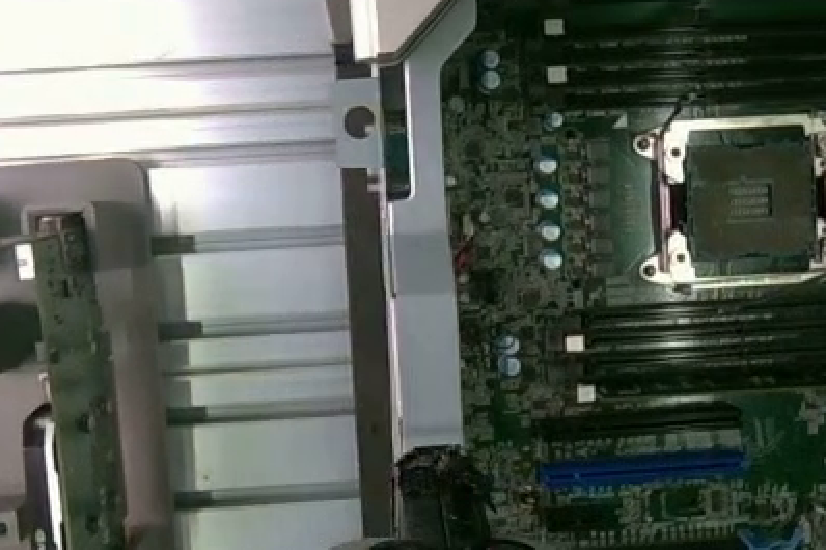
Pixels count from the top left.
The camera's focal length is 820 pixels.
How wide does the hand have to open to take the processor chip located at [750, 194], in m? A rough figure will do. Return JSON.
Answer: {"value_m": 0.06}
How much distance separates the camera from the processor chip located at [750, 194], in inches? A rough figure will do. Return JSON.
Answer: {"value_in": 14}
